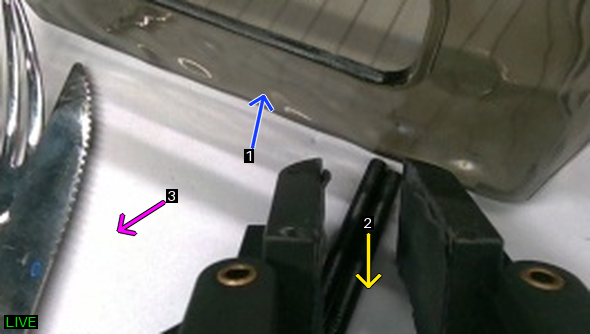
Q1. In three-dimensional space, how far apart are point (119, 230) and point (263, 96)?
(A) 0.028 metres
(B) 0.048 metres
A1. (B)

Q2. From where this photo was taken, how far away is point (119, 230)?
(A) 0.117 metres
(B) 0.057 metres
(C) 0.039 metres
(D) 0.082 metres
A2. (A)

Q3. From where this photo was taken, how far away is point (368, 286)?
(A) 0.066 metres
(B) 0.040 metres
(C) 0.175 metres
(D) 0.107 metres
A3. (D)

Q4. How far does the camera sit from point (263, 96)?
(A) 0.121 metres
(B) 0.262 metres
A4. (A)

